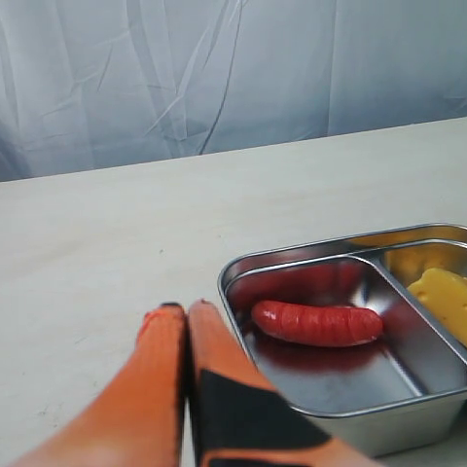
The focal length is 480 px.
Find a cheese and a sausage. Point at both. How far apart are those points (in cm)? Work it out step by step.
Cheese: pixel (459, 302), depth ~ 33.7 cm
Sausage: pixel (323, 326), depth ~ 34.8 cm
Difference across the image ~ 9.3 cm
Depth difference = 34.8 - 33.7 = 1.1 cm
Straight-line distance = sqrt(difference across the image**2 + depth difference**2) = sqrt(9.3**2 + 1.1**2) = 9.4 cm
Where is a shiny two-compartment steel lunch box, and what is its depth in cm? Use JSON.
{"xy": [360, 384], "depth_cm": 33.1}
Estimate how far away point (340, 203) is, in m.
0.550
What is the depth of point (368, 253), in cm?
38.0
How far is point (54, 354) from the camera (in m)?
0.375
